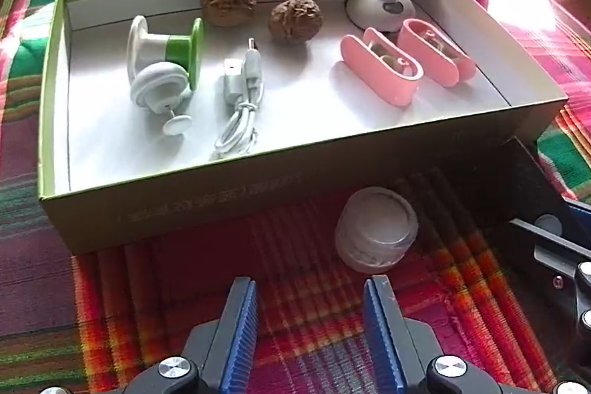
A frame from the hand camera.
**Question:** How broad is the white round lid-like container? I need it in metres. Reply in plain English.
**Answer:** The span of the white round lid-like container from edge to edge is 0.026 m.

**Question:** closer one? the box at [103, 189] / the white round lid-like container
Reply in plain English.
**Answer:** Out of the box at [103, 189] and the white round lid-like container, closest to the camera is the box.

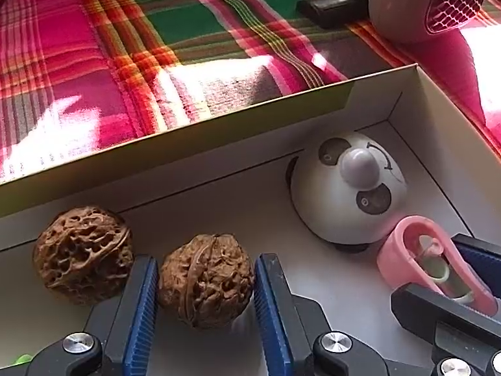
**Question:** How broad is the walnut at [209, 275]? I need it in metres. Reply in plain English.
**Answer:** The span of the walnut at [209, 275] from edge to edge is 0.026 m.

